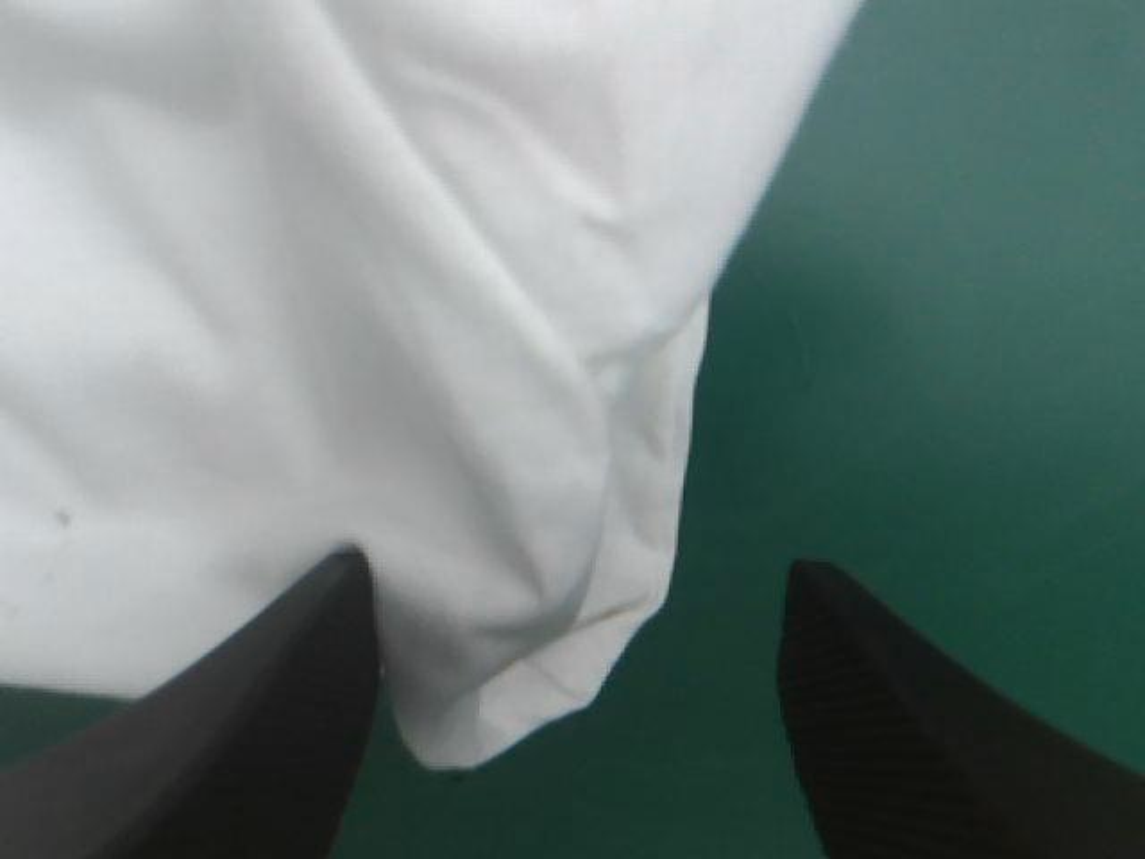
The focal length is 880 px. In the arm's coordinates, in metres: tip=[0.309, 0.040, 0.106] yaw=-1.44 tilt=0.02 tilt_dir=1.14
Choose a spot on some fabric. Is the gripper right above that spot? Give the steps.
Fabric: pixel (360, 269)
Where the gripper would land: (582, 515)
Gap right in the image ≈ -0.023 m
Gap up in the image ≈ 0.052 m
Image right, in the arm's axes = (cos(yaw), sin(yaw)) = (cos(-1.44), sin(-1.44)) = (0.130, -0.991)
Image up, in the arm's axes = (-sin(yaw), cos(yaw)) = (0.991, 0.130)
Move = gap right * image right + gap up * image up = -0.023 * (0.130, -0.991) + 0.052 * (0.991, 0.130) = (0.049, 0.030) m
Target = tip + move = (0.309, 0.040) + (0.049, 0.030) = (0.358, 0.070) m
Distance to move = sqrt(0.049^2 + 0.030^2) = 0.057 m
Lined up (within 0.02 m)? 0.057 >= 0.02, so no
